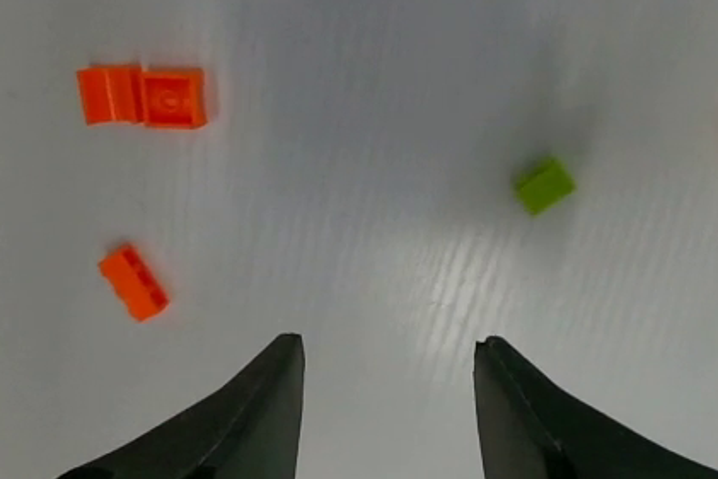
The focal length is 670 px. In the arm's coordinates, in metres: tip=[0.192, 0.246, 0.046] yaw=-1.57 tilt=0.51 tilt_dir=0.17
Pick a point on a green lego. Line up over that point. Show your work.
Green lego: pixel (541, 188)
Spot straight below the gripper: (408, 256)
Error right in the image ≈ 0.039 m
Error up in the image ≈ 0.024 m
Image right, in the arm's axes = (cos(yaw), sin(yaw)) = (cos(-1.57), sin(-1.57)) = (0.001, -1.000)
Image up, in the arm's axes = (-sin(yaw), cos(yaw)) = (1.000, 0.001)
Move = error right × image right + error up × image up = 0.039 × (0.001, -1.000) + 0.024 × (1.000, 0.001) = (0.024, -0.039) m
Target = tip + move = (0.192, 0.246) + (0.024, -0.039) = (0.216, 0.207) m
Distance to move = √(0.024² + (-0.039)²) = 0.046 m
Lined up already (within 0.02 m)? 0.046 ≥ 0.02, so no
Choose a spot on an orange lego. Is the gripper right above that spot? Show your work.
Orange lego: pixel (132, 278)
Spot straight below the gripper: (408, 256)
Error right in the image ≈ -0.087 m
Error up in the image ≈ -0.008 m
Image right, in the arm's axes = (cos(yaw), sin(yaw)) = (cos(-1.57), sin(-1.57)) = (0.001, -1.000)
Image up, in the arm's axes = (-sin(yaw), cos(yaw)) = (1.000, 0.001)
Move = error right × image right + error up × image up = -0.087 × (0.001, -1.000) + (-0.008) × (1.000, 0.001) = (-0.008, 0.087) m
Target = tip + move = (0.192, 0.246) + (-0.008, 0.087) = (0.184, 0.333) m
Distance to move = √((-0.008)² + 0.087²) = 0.087 m
Lined up (within 0.02 m)? 0.087 ≥ 0.02, so no
